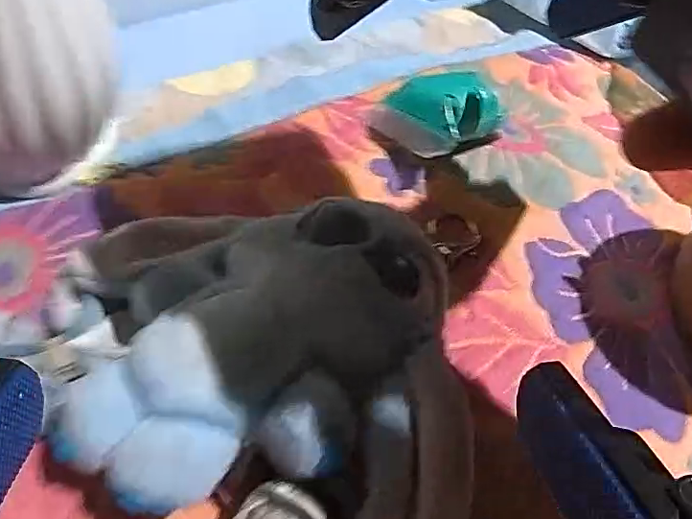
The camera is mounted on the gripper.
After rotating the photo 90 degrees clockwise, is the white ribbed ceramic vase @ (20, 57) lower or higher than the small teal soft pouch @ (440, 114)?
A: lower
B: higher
B

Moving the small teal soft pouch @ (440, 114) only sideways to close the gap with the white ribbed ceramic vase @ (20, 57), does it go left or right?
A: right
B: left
B

